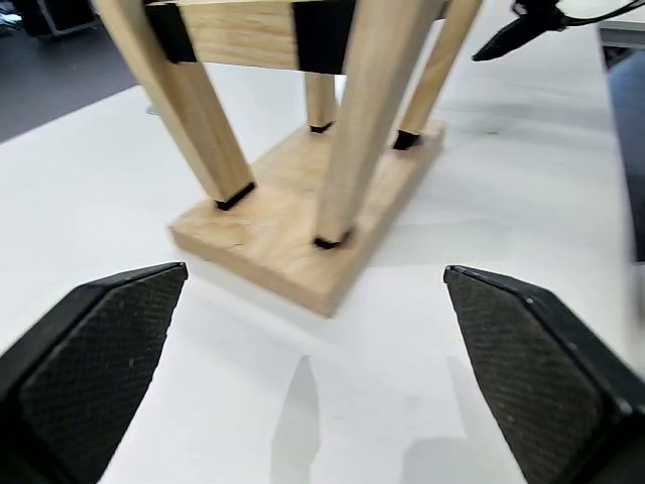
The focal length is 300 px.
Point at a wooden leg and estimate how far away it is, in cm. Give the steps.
Position in the image: (179, 90)
Edge pixels: (156, 107), (206, 77)
Size in the image = sqrt((206 - 156)^2 + (107 - 77)^2) = 58 px
Real size: about 3.5 cm
Depth = focal length * real size / size in the image = 300 * 3.5 / 58 = 18.1 cm
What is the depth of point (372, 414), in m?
0.15
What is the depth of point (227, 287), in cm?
21.6
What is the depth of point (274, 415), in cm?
15.6
